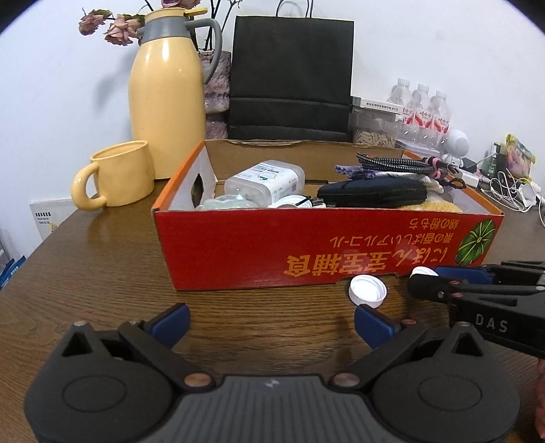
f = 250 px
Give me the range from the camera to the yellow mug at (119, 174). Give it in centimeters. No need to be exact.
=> 29 centimeters.
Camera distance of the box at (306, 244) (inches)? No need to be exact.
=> 7 inches.
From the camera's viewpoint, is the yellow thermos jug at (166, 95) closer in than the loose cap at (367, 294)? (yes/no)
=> No.
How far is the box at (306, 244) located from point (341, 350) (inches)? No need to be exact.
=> 3 inches.
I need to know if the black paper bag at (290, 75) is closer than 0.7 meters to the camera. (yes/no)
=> Yes.
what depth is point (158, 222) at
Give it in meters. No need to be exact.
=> 0.15 meters.
